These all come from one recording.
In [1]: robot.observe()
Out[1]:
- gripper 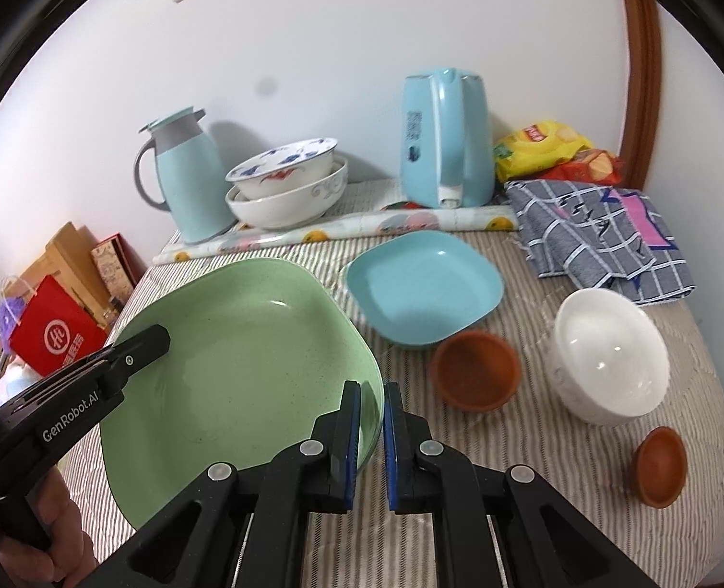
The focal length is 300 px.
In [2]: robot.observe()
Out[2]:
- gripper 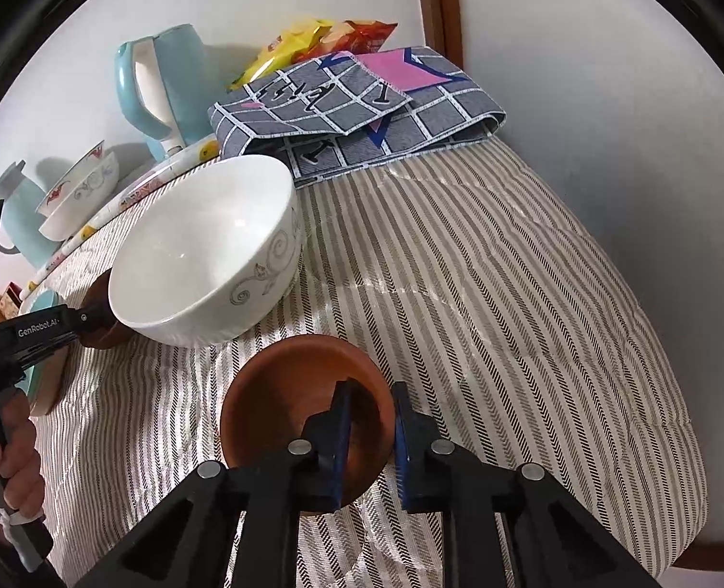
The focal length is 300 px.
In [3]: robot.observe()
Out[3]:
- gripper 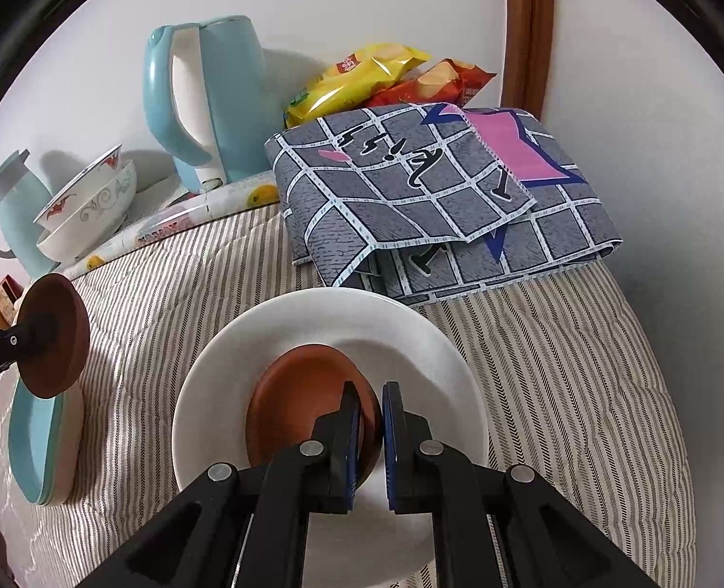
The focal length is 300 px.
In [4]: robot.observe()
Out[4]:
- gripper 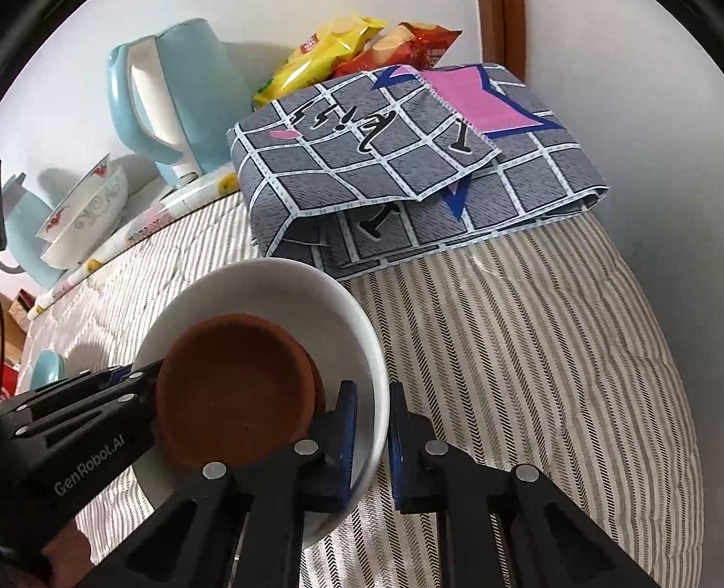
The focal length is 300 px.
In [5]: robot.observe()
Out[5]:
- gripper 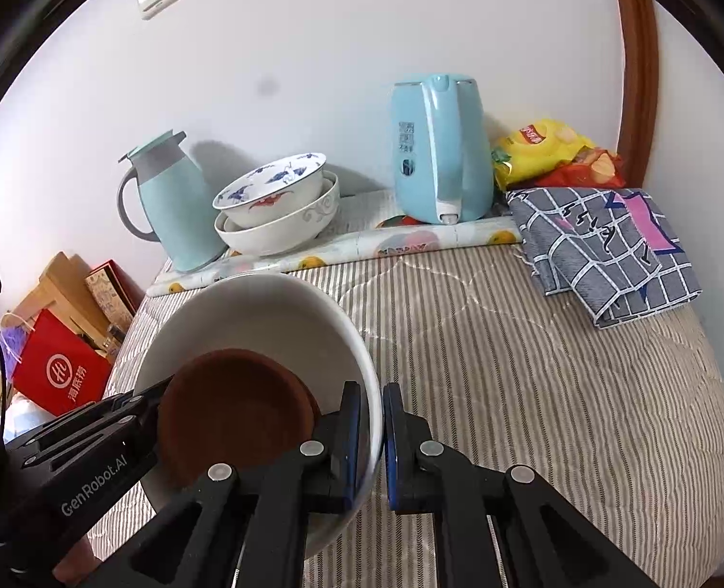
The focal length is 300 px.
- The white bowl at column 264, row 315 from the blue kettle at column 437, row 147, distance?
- 0.239 m
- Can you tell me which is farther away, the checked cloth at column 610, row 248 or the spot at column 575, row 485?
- the checked cloth at column 610, row 248
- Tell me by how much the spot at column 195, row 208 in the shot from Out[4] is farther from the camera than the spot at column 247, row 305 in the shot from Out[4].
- 0.133 m
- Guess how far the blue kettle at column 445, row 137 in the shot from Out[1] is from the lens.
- 0.283 m
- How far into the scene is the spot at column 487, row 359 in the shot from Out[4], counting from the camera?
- 0.141 m
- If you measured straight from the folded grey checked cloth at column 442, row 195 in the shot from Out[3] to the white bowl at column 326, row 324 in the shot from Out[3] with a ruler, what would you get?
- 0.137 m
